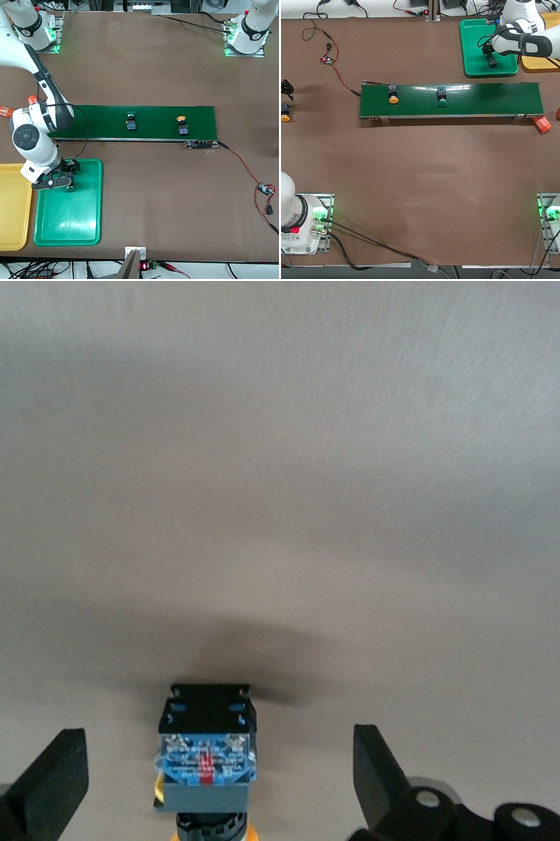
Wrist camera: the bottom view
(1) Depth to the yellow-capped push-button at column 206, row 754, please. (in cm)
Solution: 16cm or so.
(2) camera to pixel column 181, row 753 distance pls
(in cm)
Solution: Pixel column 181, row 753 sits about 16cm away.
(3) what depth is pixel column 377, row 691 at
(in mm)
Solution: Somewhere near 185mm.
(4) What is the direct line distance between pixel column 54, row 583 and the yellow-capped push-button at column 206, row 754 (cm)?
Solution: Straight line: 8cm.
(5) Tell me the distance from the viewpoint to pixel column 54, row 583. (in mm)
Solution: Depth: 157mm.
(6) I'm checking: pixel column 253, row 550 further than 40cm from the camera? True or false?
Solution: False.
